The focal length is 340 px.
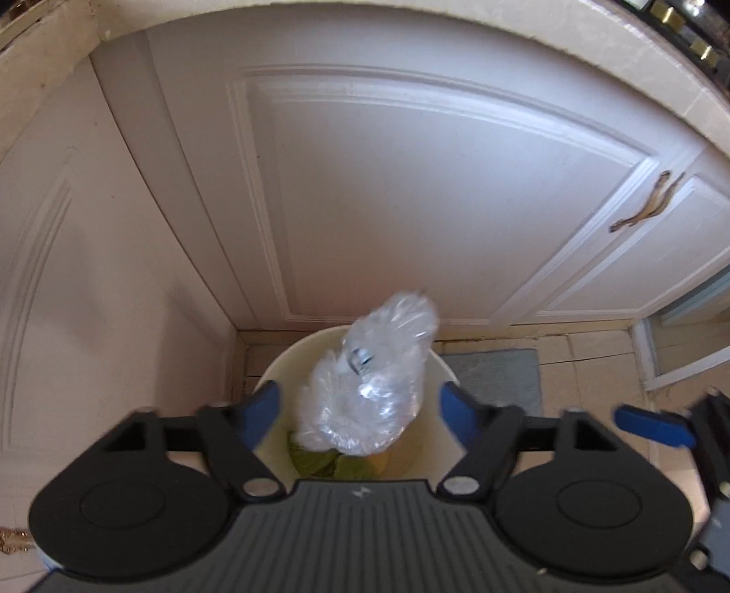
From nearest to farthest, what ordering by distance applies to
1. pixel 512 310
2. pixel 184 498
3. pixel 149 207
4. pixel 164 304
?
pixel 184 498 < pixel 149 207 < pixel 164 304 < pixel 512 310

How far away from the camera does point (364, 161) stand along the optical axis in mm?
310

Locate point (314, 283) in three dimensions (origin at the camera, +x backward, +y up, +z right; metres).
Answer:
(-0.553, 0.041, -0.077)

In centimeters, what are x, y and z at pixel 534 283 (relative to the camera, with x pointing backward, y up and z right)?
(-56.8, 4.5, 31.7)

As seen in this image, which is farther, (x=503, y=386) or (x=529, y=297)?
(x=503, y=386)

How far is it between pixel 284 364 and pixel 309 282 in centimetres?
21.4

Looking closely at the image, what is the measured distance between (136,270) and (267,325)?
443mm

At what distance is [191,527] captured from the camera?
44 mm

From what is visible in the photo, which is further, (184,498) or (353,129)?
(353,129)

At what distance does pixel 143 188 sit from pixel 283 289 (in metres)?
0.305

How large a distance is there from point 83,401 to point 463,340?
2.814 feet

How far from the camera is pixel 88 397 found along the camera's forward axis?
21.5 centimetres

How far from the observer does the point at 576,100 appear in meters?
0.215

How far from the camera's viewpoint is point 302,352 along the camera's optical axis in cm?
37.7

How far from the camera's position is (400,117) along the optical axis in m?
0.259

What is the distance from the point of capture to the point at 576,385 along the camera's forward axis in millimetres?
881

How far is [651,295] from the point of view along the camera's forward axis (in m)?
0.697
